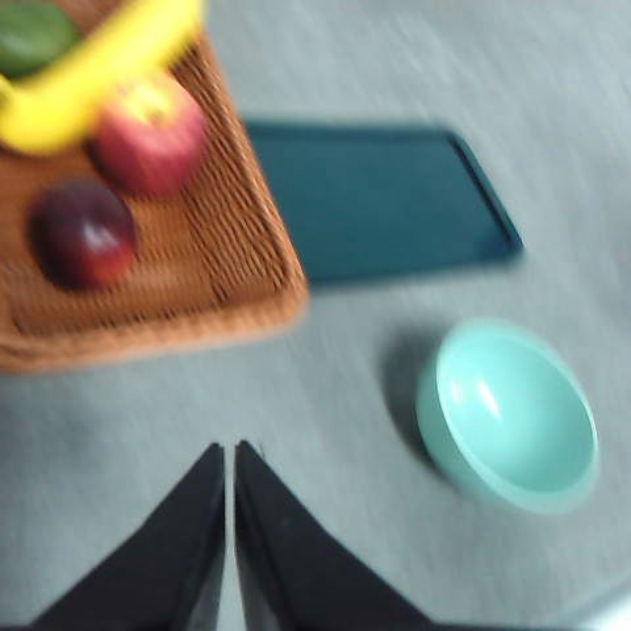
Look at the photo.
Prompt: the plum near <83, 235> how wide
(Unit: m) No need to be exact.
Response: 0.06 m.

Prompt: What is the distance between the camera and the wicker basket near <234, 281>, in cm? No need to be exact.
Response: 38 cm.

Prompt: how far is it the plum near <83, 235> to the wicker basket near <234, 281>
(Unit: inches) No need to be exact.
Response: 4 in.

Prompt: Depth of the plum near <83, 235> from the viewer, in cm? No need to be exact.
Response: 32 cm.

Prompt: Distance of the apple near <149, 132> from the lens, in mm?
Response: 355 mm.

